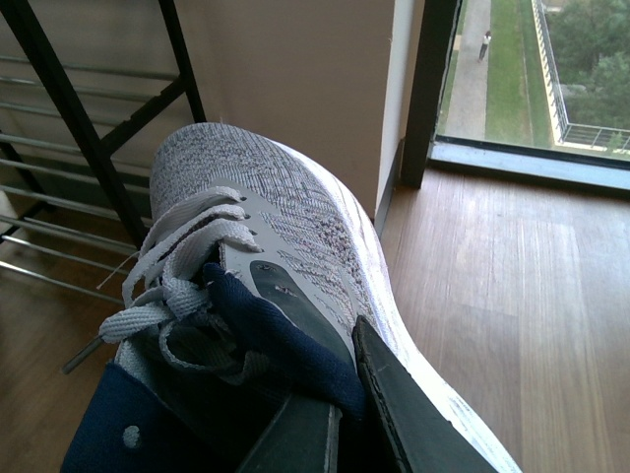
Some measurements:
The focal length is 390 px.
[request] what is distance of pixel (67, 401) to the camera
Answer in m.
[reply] 0.660 m
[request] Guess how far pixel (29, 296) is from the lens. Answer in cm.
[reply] 83.3 cm
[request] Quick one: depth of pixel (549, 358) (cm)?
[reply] 63.3 cm
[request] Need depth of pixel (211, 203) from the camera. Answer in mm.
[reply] 145 mm
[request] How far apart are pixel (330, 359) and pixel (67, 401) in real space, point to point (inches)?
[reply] 30.1 in
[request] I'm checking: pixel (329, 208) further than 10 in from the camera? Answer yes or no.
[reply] no
